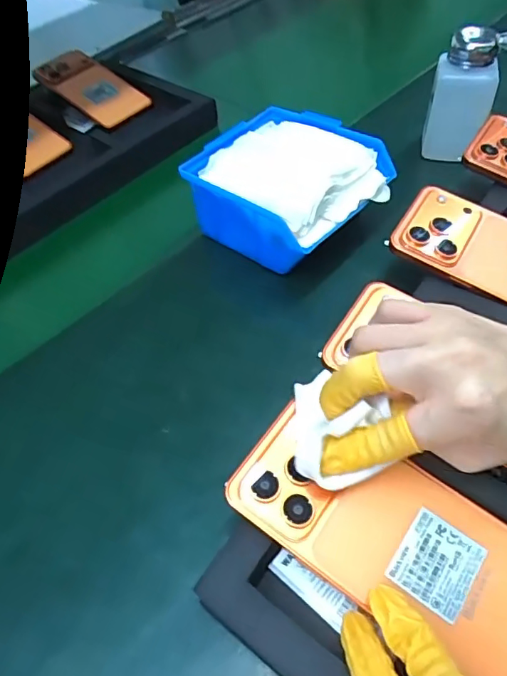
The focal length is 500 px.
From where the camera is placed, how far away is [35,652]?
0.262 metres

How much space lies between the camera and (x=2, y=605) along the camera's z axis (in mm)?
278

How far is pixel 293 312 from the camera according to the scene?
1.263 ft

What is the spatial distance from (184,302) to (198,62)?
115.9 centimetres

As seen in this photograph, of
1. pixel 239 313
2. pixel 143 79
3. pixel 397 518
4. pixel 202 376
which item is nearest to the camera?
pixel 397 518

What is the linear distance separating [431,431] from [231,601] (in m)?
0.124

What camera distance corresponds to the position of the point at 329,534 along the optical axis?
9.77 inches

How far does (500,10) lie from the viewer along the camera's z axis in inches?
52.59

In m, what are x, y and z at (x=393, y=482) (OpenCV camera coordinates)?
(0.072, 0.075, 0.260)

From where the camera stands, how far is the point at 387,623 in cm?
21.5

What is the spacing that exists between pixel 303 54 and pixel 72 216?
41.84 inches

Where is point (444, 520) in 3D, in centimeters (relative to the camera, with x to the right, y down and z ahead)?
(9.6, 9.2, 25.2)

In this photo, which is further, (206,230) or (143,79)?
(143,79)

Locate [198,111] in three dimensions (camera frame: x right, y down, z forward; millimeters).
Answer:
(-61, -251, 554)

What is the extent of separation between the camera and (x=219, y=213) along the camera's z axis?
1.338 feet

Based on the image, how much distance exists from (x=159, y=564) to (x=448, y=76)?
435 millimetres

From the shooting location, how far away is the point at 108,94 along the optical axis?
1.981 ft

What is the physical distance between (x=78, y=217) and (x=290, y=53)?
1044 millimetres

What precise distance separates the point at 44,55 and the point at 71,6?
93 millimetres

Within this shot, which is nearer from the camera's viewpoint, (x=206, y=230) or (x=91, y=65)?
(x=206, y=230)

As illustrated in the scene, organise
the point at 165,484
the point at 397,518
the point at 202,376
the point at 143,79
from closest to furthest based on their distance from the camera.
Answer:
the point at 397,518 → the point at 165,484 → the point at 202,376 → the point at 143,79

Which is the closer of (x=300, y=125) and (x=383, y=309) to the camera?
(x=383, y=309)

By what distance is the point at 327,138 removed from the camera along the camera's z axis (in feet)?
1.364
